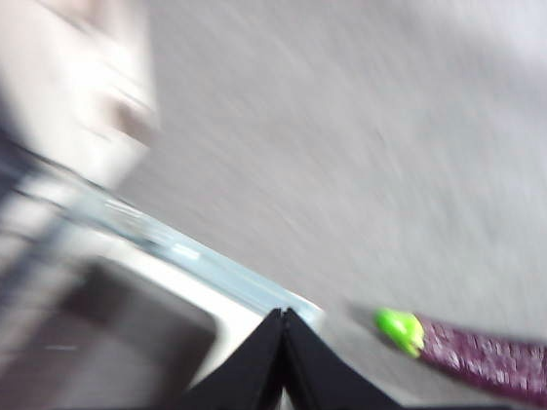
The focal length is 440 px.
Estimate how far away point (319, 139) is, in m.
0.362
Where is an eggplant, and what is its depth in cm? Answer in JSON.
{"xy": [544, 375], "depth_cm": 28.4}
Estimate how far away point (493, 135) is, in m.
0.403
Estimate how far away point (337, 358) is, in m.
0.097
